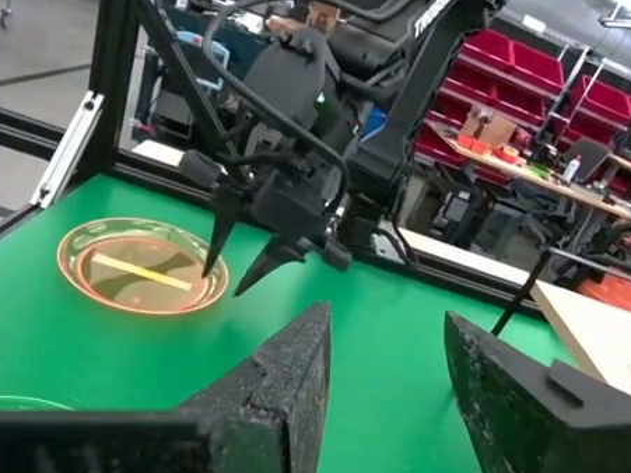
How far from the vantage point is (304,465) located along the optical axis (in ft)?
0.25

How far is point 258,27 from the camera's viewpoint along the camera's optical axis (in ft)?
7.88

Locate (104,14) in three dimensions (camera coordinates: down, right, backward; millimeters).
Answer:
(-247, -235, -516)

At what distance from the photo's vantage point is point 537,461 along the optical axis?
0.205 feet

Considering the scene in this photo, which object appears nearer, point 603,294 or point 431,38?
point 431,38

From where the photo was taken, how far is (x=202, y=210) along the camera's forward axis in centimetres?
60.8

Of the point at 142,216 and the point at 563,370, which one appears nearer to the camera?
the point at 563,370

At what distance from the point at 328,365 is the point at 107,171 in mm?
585

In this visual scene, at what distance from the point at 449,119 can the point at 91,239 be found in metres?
3.61

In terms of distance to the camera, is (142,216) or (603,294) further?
(603,294)

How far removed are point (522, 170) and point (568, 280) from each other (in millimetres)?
840

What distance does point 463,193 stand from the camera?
2.75m

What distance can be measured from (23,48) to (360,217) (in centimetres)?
400.7

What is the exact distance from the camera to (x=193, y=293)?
45.0 cm

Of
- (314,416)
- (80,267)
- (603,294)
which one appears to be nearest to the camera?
(314,416)

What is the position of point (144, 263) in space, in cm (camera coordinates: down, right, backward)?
(2.8, -17.1, -46.3)

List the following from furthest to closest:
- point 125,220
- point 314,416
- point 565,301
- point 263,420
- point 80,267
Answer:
1. point 125,220
2. point 80,267
3. point 565,301
4. point 314,416
5. point 263,420

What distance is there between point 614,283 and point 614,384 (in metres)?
3.00

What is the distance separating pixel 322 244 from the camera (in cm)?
42.2

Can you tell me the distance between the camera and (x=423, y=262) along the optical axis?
0.69m

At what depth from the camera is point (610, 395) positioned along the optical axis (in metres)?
0.06

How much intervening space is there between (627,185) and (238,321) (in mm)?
3935

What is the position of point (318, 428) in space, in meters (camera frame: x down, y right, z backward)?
(0.037, 0.001, -0.087)
